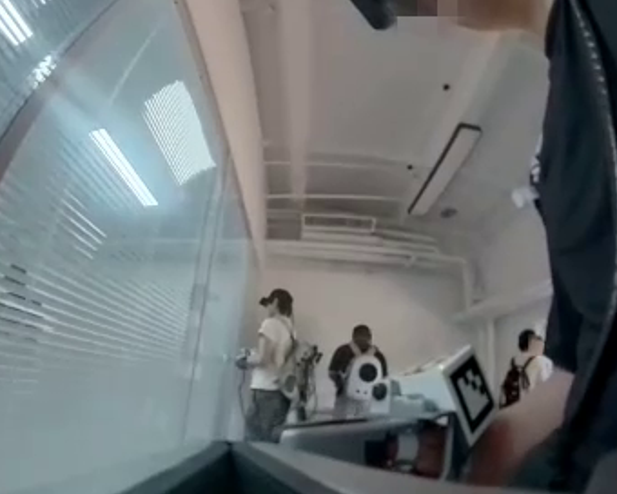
How far away from the viewer does point (109, 416) sit?
=> 1.5 ft
Does point (414, 231) lie farther from the camera than point (302, 133)? True or false?
=> True
Hey, which is nearer the camera, point (193, 218) or point (329, 344)?
=> Point (193, 218)
What is the depth value of point (207, 260)?
=> 4.2 ft
distance point (414, 231) and point (329, 344)
=> 6.2 ft
Let me check the distance from point (207, 260) to point (193, 218).
=> 0.9 ft
depth from camera for point (173, 380)
=> 2.7 ft
How far would I have to move to get from point (173, 380) to point (109, 416) in a straight line?
=> 1.3 ft
